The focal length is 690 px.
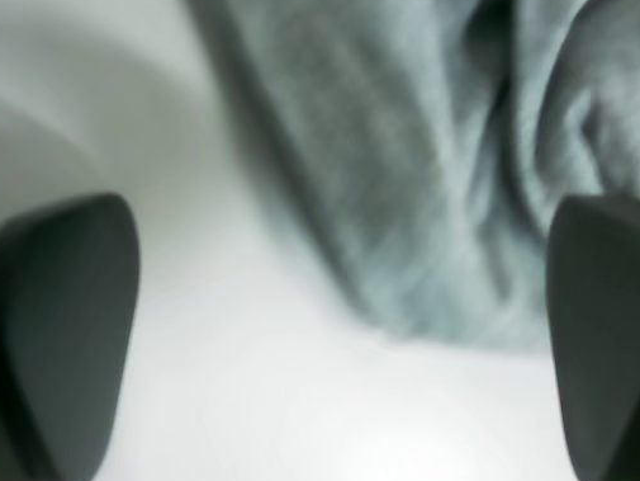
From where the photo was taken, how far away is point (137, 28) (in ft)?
0.412

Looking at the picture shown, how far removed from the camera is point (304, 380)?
140 mm

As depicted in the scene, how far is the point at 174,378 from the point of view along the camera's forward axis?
126 millimetres

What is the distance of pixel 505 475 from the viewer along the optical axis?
0.169m

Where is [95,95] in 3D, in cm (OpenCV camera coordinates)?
(-3.8, -2.4, 12.1)

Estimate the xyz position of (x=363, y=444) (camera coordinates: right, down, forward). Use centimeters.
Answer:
(0.9, 4.4, 14.7)

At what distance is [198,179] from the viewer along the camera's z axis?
0.427 ft

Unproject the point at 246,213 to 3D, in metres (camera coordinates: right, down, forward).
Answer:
(-0.014, -0.005, 0.135)

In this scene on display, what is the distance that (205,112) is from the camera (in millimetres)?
132

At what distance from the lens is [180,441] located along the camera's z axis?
0.126 meters

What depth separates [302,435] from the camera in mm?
139

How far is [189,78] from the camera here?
130mm
